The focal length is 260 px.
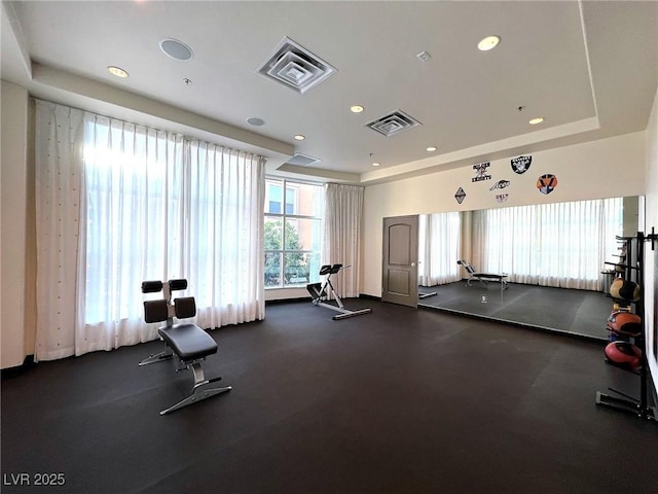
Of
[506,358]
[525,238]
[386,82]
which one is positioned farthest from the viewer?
[525,238]

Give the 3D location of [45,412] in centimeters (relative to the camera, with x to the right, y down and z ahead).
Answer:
(-245, 143, 228)

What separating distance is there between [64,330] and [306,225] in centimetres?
499

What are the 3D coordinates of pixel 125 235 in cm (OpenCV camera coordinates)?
(-287, -17, 373)

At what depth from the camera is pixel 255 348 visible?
149 inches

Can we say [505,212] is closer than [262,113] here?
No

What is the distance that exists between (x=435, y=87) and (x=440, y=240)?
603cm

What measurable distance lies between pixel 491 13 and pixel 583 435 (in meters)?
3.34

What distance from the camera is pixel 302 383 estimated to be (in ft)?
9.27

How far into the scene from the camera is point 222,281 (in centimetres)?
473

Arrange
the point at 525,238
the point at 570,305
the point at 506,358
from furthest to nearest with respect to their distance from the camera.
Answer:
the point at 525,238 → the point at 570,305 → the point at 506,358

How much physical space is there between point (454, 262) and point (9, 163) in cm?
984

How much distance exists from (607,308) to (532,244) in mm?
2535

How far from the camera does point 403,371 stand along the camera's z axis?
314cm

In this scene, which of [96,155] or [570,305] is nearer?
[96,155]

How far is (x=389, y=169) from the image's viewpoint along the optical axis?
6375 mm

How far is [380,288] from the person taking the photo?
7.23m

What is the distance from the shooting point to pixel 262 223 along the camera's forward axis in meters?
5.15

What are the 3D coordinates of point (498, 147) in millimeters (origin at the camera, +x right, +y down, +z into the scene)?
(2890, -1695, 4504)

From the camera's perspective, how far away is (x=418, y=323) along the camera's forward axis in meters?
5.11

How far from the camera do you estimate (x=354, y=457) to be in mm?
1826

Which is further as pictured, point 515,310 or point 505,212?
point 505,212

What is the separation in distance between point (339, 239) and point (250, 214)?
284cm
